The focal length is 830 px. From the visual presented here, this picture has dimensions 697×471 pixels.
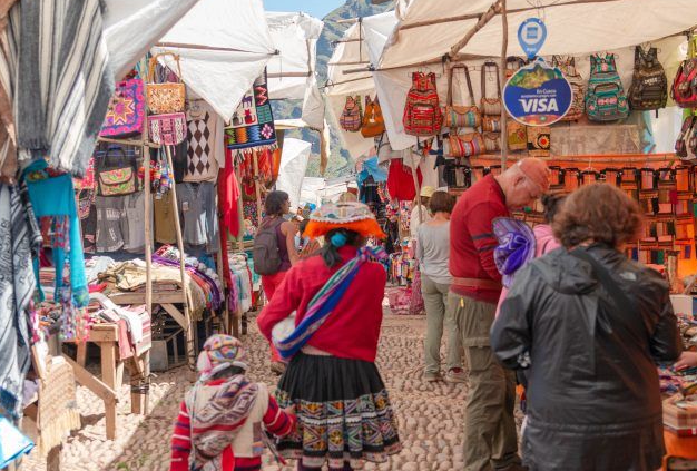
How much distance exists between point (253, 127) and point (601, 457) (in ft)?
27.2

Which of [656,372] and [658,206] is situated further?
[658,206]

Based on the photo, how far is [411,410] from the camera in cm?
691

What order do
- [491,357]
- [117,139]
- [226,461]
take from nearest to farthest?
[226,461] → [491,357] → [117,139]

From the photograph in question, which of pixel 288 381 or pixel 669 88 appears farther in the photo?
pixel 669 88

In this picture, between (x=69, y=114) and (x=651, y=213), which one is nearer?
(x=69, y=114)

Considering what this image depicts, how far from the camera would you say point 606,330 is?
9.10ft

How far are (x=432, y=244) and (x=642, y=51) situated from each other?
2.87m

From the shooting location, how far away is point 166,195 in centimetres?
919

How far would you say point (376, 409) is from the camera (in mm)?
3935

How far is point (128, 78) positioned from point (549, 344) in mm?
5929

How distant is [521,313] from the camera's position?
288cm

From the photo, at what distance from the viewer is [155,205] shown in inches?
364

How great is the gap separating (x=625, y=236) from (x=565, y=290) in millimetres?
304

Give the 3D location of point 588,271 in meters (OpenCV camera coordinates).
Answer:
(0.79, 0.12, 2.79)

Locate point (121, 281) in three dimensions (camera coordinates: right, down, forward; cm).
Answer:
(-220, 44, 795)

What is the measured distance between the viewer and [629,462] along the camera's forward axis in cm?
282

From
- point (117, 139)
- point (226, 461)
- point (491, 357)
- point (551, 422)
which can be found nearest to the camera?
point (551, 422)

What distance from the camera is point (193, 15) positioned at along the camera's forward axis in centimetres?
821

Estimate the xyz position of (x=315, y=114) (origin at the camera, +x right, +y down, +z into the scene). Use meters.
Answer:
(-0.57, -2.10, 14.20)

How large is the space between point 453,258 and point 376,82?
3981mm

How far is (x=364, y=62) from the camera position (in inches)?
445

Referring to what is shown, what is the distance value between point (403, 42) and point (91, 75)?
3.88m
